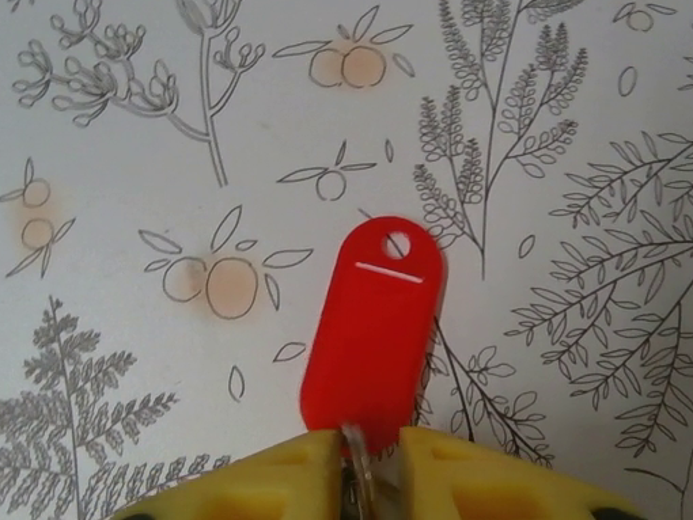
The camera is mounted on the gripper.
Pixel x=27, y=41 lies at roughly 12.3 centimetres from the camera.
The depth of pixel x=639, y=227 is 11.4 centimetres.
Pixel x=230, y=409 sits 10.7 centimetres from the camera.
The range from the camera to pixel x=252, y=330 is 11.0 centimetres.
Seen from the camera, pixel x=459, y=433 lies at a depth of 10.6 centimetres.
